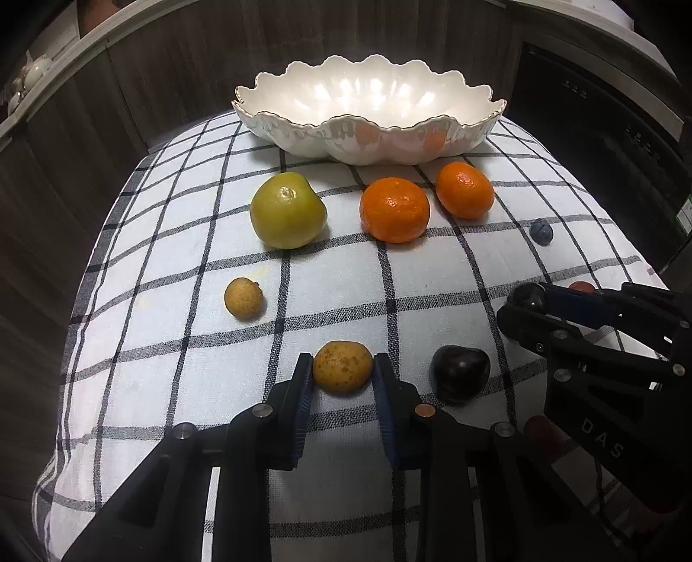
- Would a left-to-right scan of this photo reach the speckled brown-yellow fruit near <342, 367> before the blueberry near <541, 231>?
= yes
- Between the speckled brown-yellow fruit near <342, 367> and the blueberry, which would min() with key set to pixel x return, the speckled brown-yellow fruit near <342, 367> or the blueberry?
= the speckled brown-yellow fruit
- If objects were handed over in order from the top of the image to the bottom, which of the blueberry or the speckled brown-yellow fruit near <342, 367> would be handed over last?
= the speckled brown-yellow fruit
